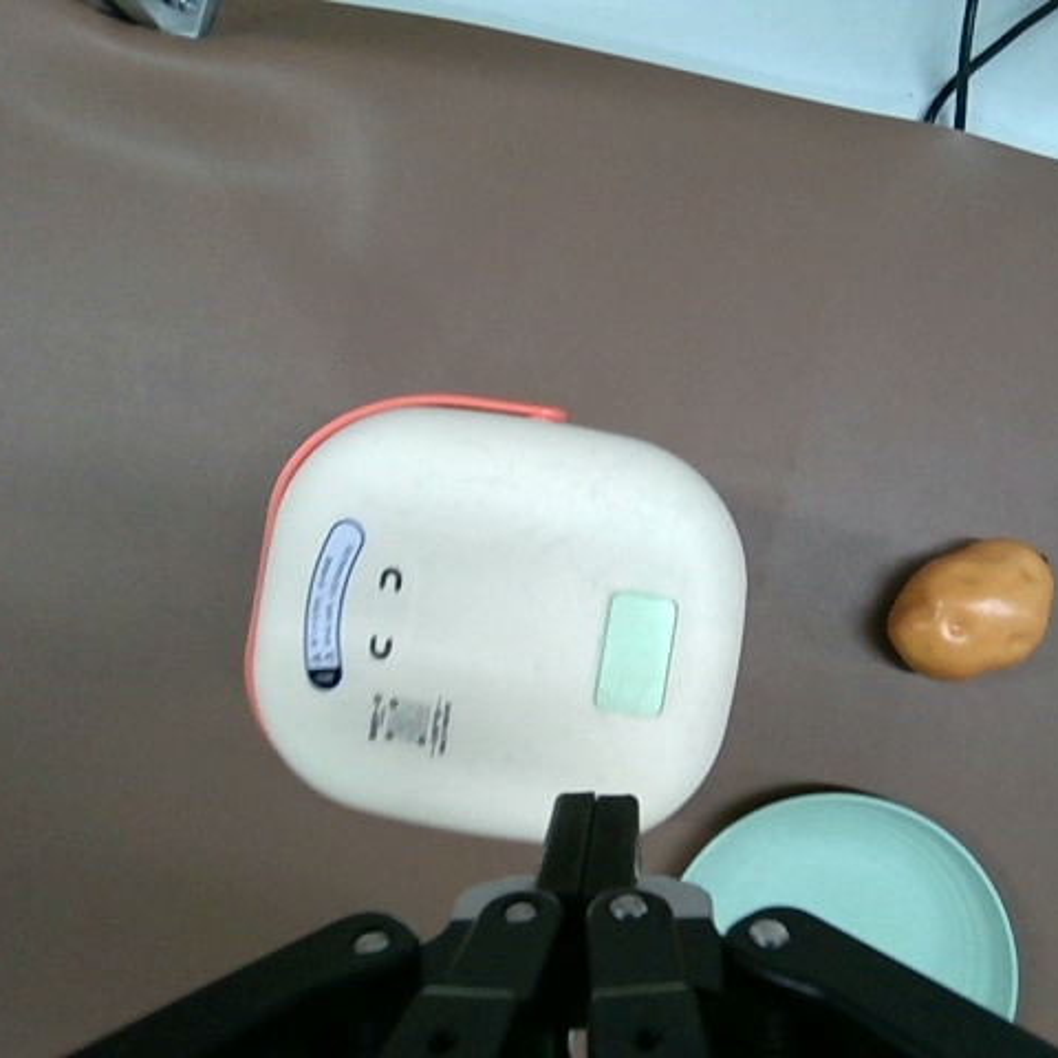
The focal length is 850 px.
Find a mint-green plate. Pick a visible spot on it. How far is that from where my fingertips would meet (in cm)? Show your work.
Where the fingertips would meet: at (604, 822), depth ≈ 15.5 cm
Mint-green plate: at (856, 860), depth ≈ 47.9 cm
Ahead = object depth − fingertip depth = 47.9 − 15.5 = 32.4 cm
Right of the fingertips ≈ 12.2 cm
Down from the fingertips ≈ 13.4 cm
Straight-line distance = √(ahead² + right² + down²) = √(32.4² + 12.2² + 13.4²) = 37.1 cm
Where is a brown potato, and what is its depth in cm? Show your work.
Pixel: (968, 616)
Edges: (889, 639), (1052, 584)
Size in the image = √((1052 − 889)² + (639 − 584)²) = 172 px
True size ≈ 8.9 cm
Depth = focal length × true size ÷ size in the image = 850 × 8.9 ÷ 172 = 44.0 cm
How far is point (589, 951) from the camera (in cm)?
10.0
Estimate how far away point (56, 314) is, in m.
0.51
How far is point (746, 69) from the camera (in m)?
0.51
